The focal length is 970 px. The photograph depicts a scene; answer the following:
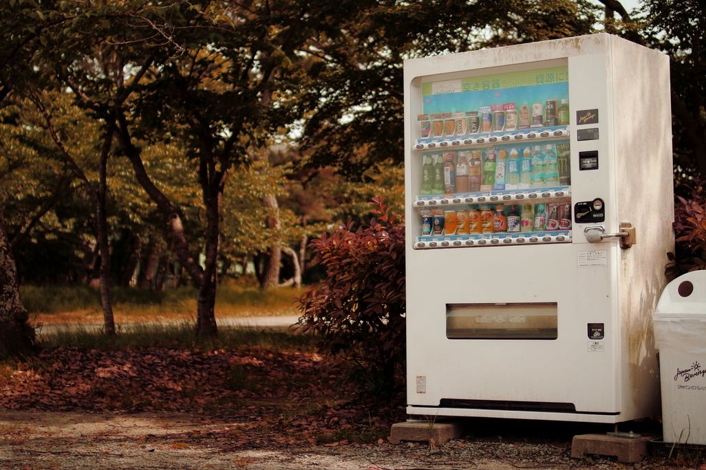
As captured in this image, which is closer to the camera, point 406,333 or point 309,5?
point 406,333

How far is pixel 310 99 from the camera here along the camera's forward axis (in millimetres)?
17385

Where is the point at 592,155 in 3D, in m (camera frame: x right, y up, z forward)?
(1.78, 0.59, 7.17)

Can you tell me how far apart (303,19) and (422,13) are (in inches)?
73.5

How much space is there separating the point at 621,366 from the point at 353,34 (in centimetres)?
1132

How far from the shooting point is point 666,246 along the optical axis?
25.5 feet

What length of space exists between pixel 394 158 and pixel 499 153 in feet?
34.0

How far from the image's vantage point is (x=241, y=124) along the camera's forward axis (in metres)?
15.4

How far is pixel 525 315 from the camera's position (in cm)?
746

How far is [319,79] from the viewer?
1747 centimetres

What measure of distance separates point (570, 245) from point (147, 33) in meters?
7.51

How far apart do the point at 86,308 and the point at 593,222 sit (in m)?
22.9

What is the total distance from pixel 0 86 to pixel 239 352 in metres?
5.78

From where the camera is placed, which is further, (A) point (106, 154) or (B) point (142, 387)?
(A) point (106, 154)

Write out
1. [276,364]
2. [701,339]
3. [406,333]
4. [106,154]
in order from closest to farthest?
[701,339]
[406,333]
[276,364]
[106,154]

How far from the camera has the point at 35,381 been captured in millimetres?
11677

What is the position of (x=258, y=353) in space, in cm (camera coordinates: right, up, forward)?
(-138, -173, 1428)

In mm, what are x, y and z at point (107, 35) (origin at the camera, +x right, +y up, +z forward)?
(-3146, 2557, 12440)

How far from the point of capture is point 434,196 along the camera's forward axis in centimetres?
800

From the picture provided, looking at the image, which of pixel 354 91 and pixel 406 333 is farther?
pixel 354 91

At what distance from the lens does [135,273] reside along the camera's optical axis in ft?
161

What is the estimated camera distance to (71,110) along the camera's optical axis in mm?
23950

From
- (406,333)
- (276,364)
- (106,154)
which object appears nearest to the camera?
(406,333)
